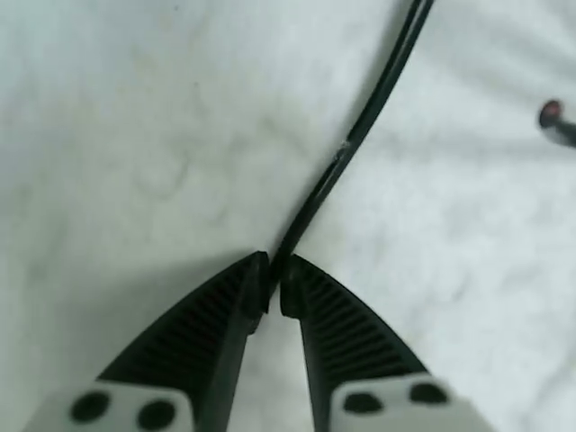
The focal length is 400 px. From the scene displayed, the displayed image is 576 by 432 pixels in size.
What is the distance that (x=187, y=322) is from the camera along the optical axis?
0.098m

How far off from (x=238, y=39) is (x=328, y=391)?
3.45 inches

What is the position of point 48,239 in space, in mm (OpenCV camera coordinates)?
(-74, 7, 122)

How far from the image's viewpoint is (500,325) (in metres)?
0.115

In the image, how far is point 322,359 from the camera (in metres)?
0.090

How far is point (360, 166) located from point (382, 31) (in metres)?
0.034

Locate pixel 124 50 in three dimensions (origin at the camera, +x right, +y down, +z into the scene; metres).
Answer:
(-0.046, -0.044, 0.109)

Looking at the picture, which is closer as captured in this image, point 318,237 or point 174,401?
point 174,401

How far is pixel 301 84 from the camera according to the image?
10.7 cm

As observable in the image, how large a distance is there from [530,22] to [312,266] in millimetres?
83

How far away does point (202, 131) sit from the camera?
0.111 meters

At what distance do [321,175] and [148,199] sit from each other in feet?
0.165

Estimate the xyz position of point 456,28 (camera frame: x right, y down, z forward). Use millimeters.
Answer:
(40, -47, 101)

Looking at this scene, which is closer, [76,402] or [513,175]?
[76,402]

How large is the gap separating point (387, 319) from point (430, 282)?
0.016 m

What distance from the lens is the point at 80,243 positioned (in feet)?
0.397

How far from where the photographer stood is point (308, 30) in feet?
0.342

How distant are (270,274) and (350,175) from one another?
0.121 feet

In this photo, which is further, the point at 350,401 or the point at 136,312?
the point at 136,312

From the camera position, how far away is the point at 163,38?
0.353 ft

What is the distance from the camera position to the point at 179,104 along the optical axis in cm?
11.1
